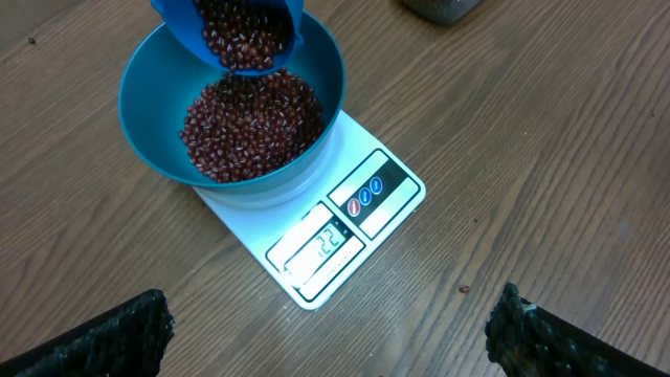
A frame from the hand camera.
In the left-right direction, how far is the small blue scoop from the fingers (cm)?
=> Estimate: 9.8 centimetres left.
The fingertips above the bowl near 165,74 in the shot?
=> No.
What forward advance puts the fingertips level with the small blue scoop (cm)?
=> Close to 18.1 centimetres.
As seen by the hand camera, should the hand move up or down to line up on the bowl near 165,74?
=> Up in the wrist-cam view.
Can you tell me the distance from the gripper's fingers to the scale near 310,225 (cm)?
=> Roughly 19.9 centimetres.
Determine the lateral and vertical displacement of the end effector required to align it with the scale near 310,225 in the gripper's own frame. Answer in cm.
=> It's 2.2 centimetres left and 8.4 centimetres down in the gripper's frame.
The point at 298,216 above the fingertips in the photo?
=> Yes.
